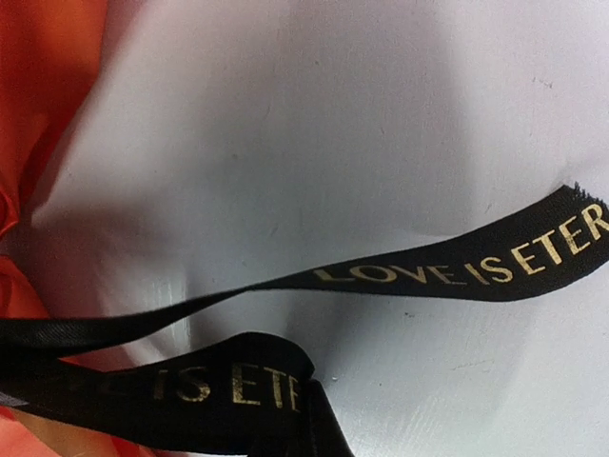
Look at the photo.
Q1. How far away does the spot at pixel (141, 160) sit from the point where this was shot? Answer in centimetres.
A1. 9.1 centimetres

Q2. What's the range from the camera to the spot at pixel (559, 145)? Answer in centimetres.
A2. 7.1 centimetres

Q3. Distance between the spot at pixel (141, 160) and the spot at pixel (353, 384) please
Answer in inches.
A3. 3.7 inches

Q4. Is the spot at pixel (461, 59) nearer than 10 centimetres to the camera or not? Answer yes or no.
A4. yes

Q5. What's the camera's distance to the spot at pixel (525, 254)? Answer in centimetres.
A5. 7.3 centimetres

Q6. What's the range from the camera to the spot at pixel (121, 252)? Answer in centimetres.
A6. 9.7 centimetres

